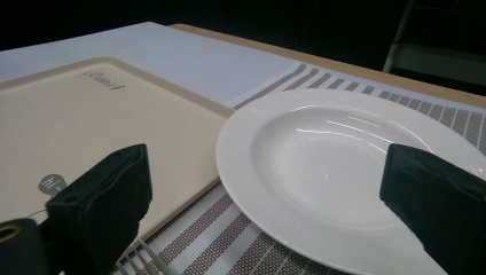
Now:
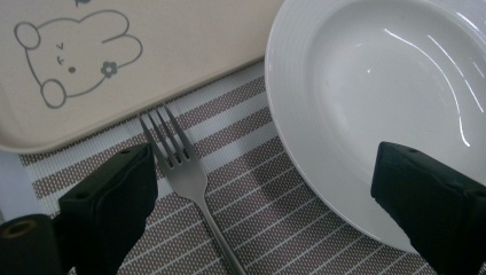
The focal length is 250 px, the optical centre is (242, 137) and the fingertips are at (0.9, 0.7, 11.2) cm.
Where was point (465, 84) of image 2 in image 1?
[382, 139]
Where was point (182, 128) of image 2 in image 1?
[165, 264]
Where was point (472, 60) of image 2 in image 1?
[373, 124]
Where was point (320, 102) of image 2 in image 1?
[281, 191]
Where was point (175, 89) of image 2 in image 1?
[151, 225]
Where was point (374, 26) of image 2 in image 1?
[290, 130]
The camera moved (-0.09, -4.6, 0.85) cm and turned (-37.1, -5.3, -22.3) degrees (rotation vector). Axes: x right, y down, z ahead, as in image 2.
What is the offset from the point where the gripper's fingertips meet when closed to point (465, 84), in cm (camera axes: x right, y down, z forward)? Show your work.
Same point in image 1: (382, 139)
Lens distortion: small
Without the rotation = (382, 139) rotated by (37.1, 5.3, 22.3) degrees = (461, 30)
Disparity in y = 30 - 84 = -54 px
Pixels from centre = 30 - 137 = -107 px
Depth = (focal length * move down - pixels from centre * move ahead) / disparity = (250 * (-4.6) - (-107) * 0.85) / (-54) = (-1150 - (-90.95)) / (-54) = -1059.05 / (-54) = 19.6 cm
Right of the camera: about 17.7 cm
Down from the camera: about -4.2 cm
Offset = (right, down, depth) - fingertips = (17.7, -4.2, 19.6) - (0.9, 0.7, 11.2) = (16.8, -4.9, 8.4) cm
Would the fingertips close on that exact spot? no
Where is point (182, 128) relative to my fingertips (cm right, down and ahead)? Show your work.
Same point in image 1: (165, 264)
Lens distortion: small
Without the rotation = (165, 264) rotated by (37.1, 5.3, 22.3) degrees = (186, 64)
Disparity in y = 64 - 128 = -64 px
Pixels from centre = 64 - 137 = -73 px
Depth = (focal length * move down - pixels from centre * move ahead) / disparity = (250 * (-4.6) - (-73) * 0.85) / (-64) = (-1150 - (-62.05)) / (-64) = -1087.95 / (-64) = 17.0 cm
Right of the camera = (x - centre x) * depth / focal length = (182 - 242) * 17.0 / 250 = -4.1 cm
Down from the camera = (y - centre y) * depth / focal length = (128 - 137) * 17.0 / 250 = -0.6 cm
Offset = (right, down, depth) - fingertips = (-4.1, -0.6, 17.0) - (0.9, 0.7, 11.2) = (-5.0, -1.3, 5.8) cm
Would the fingertips close on that exact spot? no
